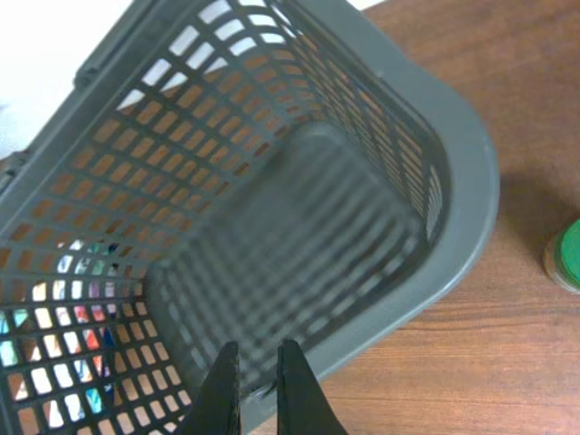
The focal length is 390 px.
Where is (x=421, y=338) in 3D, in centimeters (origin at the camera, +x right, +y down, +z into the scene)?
(14.2, 13.3, 43.8)

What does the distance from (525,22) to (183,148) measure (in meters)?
0.407

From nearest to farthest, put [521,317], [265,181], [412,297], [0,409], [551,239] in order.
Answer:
1. [412,297]
2. [0,409]
3. [551,239]
4. [521,317]
5. [265,181]

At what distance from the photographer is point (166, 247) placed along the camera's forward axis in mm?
552

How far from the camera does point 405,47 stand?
0.501m

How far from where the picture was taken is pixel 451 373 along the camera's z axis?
0.421 metres

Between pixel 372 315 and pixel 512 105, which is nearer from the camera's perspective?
pixel 372 315

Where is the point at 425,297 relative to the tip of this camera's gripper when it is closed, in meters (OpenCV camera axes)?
(0.067, 0.002, 0.086)

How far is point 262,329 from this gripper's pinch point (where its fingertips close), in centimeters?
40.9

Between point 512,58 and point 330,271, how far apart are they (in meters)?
0.314

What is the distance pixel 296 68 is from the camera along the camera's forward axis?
0.405 metres

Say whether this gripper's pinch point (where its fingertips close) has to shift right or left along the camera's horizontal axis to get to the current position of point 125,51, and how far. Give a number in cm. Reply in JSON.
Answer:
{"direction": "left", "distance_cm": 13.0}

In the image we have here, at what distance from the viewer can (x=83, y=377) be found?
41.3 cm

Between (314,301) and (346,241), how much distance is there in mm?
81

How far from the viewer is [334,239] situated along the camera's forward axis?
473mm

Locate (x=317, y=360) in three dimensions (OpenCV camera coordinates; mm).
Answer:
(13, 71, 196)

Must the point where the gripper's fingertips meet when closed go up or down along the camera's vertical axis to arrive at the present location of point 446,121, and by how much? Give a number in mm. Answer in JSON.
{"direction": "up", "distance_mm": 80}

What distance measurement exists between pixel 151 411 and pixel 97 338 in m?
0.107

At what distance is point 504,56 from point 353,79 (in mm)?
304

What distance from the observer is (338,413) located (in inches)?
18.03

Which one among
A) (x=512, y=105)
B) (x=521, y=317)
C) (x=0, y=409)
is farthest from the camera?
(x=512, y=105)

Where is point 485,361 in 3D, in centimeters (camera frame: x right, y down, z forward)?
(19.8, 14.7, 41.1)

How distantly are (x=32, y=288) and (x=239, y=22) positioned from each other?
1.170 feet

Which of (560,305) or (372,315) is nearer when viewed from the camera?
(372,315)

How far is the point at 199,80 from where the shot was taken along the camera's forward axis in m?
0.380

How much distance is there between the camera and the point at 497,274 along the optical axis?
420mm

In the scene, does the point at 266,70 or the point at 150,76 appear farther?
the point at 266,70
